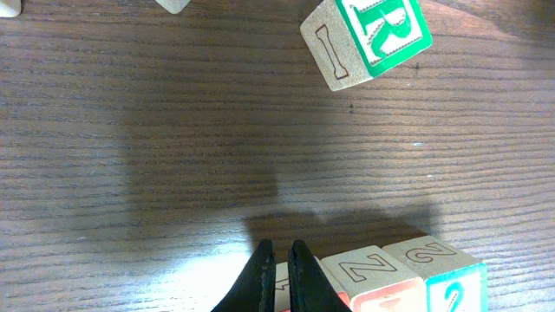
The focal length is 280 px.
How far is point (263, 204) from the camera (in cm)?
11.7
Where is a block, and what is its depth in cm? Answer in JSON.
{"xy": [365, 35], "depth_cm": 8.9}
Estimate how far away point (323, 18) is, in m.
0.096
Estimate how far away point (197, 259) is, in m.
0.113
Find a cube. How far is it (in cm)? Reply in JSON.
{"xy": [384, 287], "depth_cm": 10.0}
